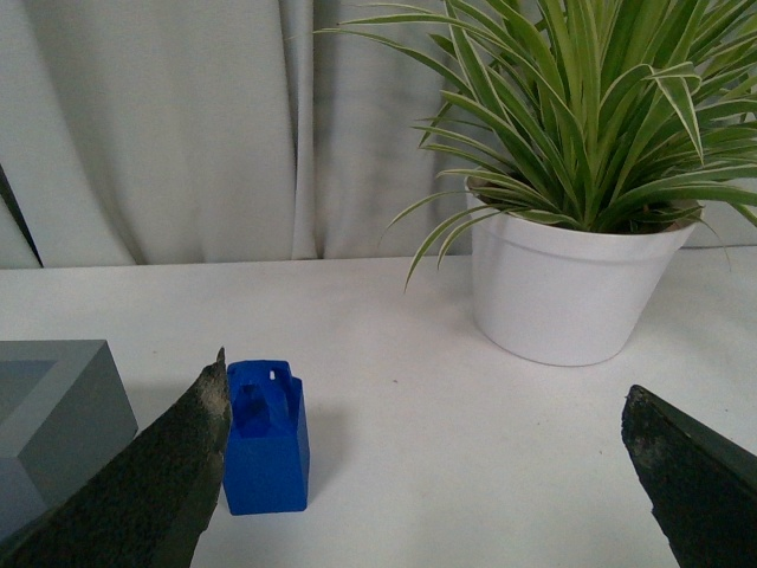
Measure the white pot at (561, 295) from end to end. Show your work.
Physical size ~ 14.3 cm
Edges: (473, 286), (650, 295)
Size in the image = sqrt((650 - 473)**2 + (295 - 286)**2) = 177 px
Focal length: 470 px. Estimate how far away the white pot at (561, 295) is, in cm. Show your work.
Distance from the camera = focal length * physical size / size in the image = 470 * 14.3 / 177 = 38.0 cm
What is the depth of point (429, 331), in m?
0.448
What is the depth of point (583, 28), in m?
0.289
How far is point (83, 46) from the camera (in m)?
0.429
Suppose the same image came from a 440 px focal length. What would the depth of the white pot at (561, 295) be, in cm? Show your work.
Distance from the camera = focal length * physical size / size in the image = 440 * 14.3 / 177 = 35.5 cm
